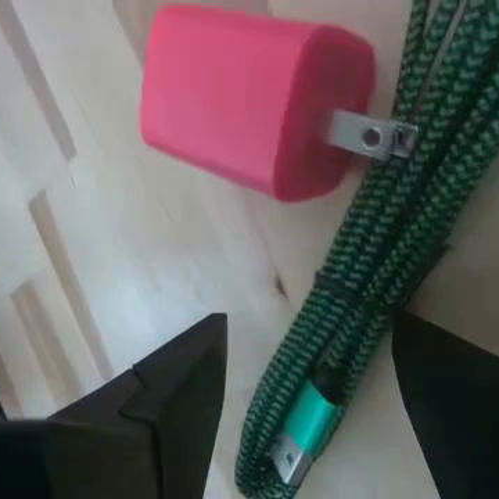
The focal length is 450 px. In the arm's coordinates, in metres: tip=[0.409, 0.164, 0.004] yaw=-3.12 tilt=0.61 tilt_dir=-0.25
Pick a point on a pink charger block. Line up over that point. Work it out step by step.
Pink charger block: pixel (241, 117)
Where the gripper would land: (312, 328)
Offset right in the picture: about -0.004 m
Offset up in the picture: about 0.047 m
Picture right, in the arm's axes = (cos(yaw), sin(yaw)) = (cos(-3.12), sin(-3.12)) = (-1.000, -0.022)
Picture up, in the arm's axes = (-sin(yaw), cos(yaw)) = (0.022, -1.000)
Move = offset right * picture right + offset up * picture up = -0.004 * (-1.000, -0.022) + 0.047 * (0.022, -1.000) = (0.005, -0.047) m
Target = tip + move = (0.409, 0.164) + (0.005, -0.047) = (0.414, 0.117) m
Distance to move = sqrt(0.005^2 + (-0.047)^2) = 0.047 m
Lined up to begin with (within 0.02 m)? 0.047 >= 0.02, so no
